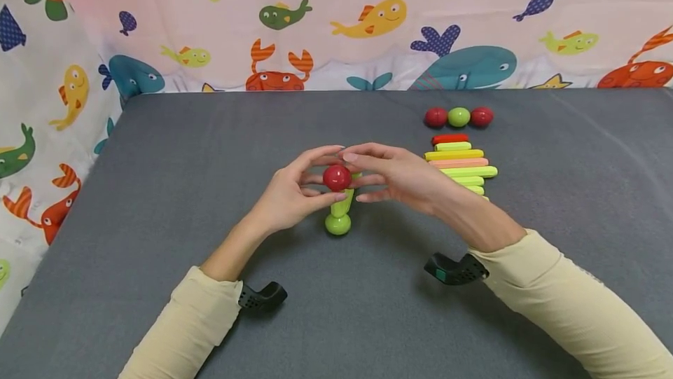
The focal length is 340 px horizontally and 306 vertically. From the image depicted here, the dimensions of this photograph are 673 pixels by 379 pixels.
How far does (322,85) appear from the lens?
0.629 meters

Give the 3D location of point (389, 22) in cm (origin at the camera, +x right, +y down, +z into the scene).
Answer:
(8.2, -29.0, 52.9)

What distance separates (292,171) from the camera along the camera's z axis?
15.13 inches

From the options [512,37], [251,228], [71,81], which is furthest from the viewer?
[512,37]

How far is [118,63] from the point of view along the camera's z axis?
0.595 meters

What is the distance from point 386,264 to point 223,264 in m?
0.208

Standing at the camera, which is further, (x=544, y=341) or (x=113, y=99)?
(x=113, y=99)

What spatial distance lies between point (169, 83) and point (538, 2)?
2.076ft

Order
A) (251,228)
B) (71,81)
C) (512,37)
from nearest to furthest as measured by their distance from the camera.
(251,228) < (71,81) < (512,37)

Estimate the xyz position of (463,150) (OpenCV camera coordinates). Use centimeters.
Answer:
(19.3, -6.7, 54.0)

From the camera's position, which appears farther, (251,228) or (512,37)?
(512,37)

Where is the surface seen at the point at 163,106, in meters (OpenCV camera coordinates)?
(-0.337, -0.179, 0.624)

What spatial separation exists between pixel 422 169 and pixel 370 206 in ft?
0.505

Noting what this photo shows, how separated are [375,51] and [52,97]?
0.495 meters

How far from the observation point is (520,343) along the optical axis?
1.328 feet

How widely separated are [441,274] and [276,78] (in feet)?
1.532

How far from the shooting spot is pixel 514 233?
335 mm

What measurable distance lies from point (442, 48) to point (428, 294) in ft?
1.404

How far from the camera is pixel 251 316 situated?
0.404m

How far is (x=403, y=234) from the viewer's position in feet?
1.562

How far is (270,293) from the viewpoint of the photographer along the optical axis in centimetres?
38.4

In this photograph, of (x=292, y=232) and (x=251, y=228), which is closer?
(x=251, y=228)

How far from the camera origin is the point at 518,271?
32.7 cm
